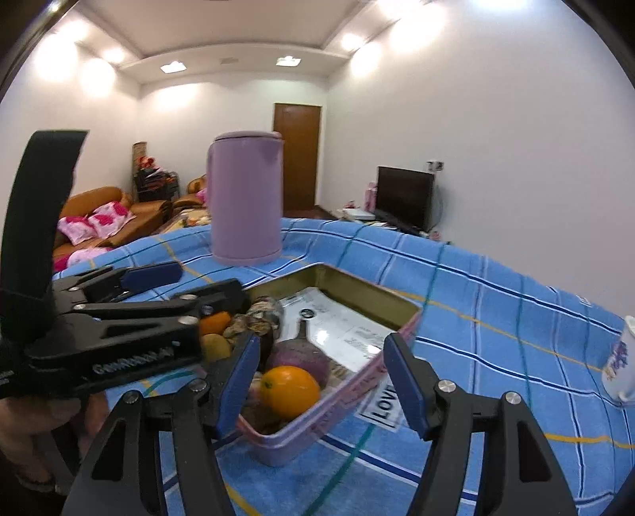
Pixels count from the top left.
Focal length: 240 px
the surface at (154, 198) depth (from camera) (millimetres) = 3063
the surface at (466, 106) depth (from camera) (millimetres) = 1171
the surface at (229, 364) depth (from camera) (millimetres) = 89
the surface at (477, 312) depth (from camera) (millimetres) = 295
the surface at (197, 159) depth (from camera) (millimetres) = 3506
the surface at (341, 75) depth (from camera) (millimetres) = 2950
sensor-to-surface at (181, 382) distance (millimetres) = 173
